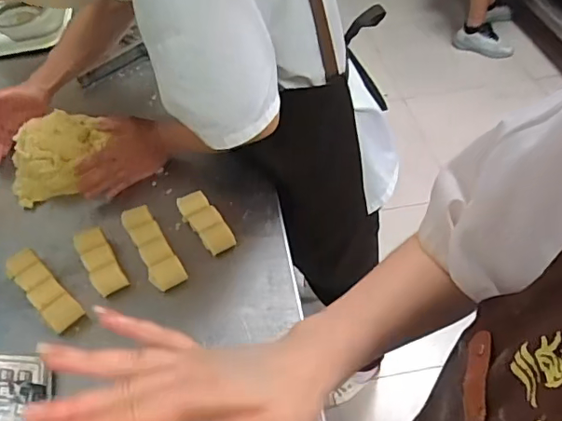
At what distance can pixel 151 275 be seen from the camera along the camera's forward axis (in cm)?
70.7

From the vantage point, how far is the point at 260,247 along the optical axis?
2.492ft

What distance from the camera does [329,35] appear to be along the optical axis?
714 mm

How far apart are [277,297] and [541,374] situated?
0.470 m

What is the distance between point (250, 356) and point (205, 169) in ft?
1.931

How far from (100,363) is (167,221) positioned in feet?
1.655

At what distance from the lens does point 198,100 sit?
591 millimetres

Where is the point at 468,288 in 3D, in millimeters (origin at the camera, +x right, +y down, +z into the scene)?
(133, 55, 366)

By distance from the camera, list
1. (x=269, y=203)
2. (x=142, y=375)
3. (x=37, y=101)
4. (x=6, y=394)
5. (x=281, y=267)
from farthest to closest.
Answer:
(x=37, y=101), (x=269, y=203), (x=281, y=267), (x=6, y=394), (x=142, y=375)

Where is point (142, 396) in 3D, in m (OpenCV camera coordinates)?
(-0.080, 0.107, 0.299)

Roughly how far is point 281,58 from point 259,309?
1.102ft

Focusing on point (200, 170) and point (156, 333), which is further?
point (200, 170)

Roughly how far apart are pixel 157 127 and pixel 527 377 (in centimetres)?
72.0

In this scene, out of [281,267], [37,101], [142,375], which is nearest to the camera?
[142,375]

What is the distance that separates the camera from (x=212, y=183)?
32.86 inches

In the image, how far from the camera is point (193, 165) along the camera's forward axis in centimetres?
89.5

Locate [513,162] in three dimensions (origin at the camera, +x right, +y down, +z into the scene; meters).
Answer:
(0.137, -0.028, 0.306)

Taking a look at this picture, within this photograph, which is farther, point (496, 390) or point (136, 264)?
point (136, 264)

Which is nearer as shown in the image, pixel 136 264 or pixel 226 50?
pixel 226 50

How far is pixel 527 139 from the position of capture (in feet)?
0.991

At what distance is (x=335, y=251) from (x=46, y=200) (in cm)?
50.4

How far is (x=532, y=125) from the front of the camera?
307 mm

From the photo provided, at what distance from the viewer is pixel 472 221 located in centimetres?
32.8
